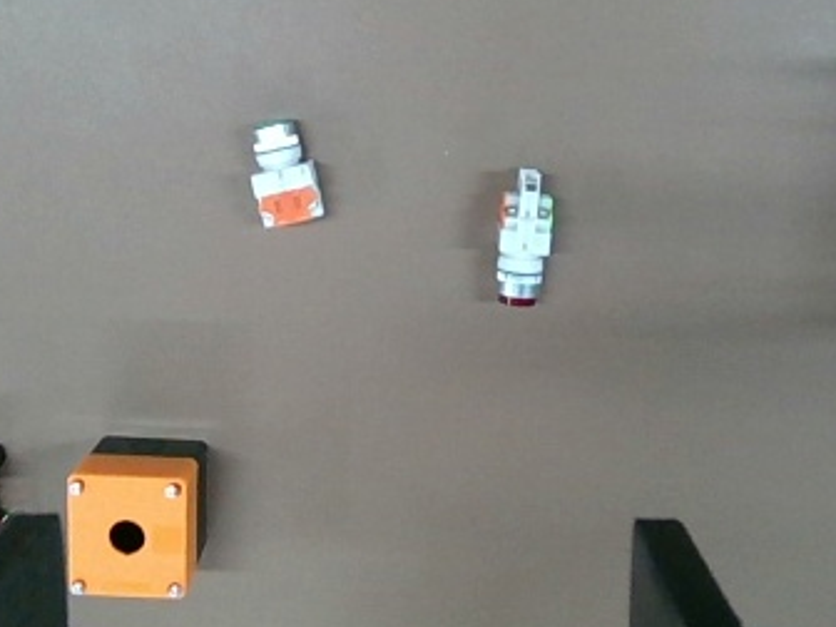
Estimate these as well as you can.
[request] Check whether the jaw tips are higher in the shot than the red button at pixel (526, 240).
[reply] No.
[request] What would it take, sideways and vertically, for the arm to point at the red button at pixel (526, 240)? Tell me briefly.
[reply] Go 3.2 inches right and 0.3 inches up.
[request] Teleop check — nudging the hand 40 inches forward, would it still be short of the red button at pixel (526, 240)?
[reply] no
